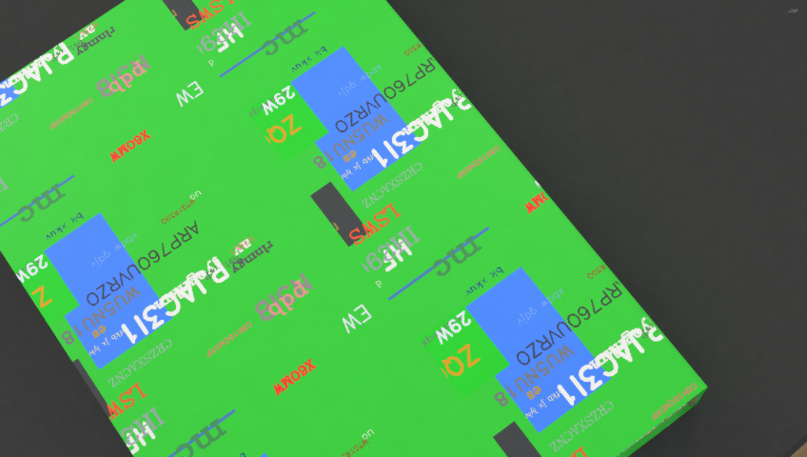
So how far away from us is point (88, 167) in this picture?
442 millimeters
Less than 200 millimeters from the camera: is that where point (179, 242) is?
no
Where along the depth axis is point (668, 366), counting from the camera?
405 millimeters
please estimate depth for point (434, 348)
412 millimeters
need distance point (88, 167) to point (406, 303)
118 millimeters
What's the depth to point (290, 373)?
413 millimeters
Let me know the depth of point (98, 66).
454 millimeters
